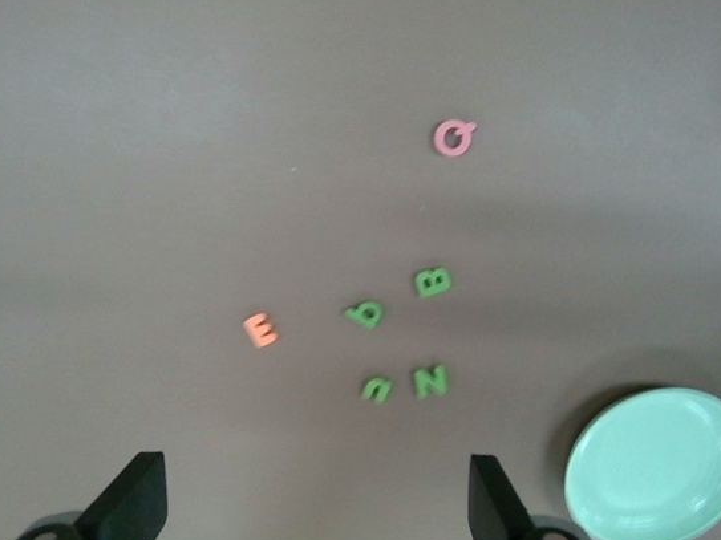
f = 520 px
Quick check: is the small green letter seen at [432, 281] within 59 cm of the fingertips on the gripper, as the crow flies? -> Yep.
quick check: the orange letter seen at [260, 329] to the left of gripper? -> Yep.
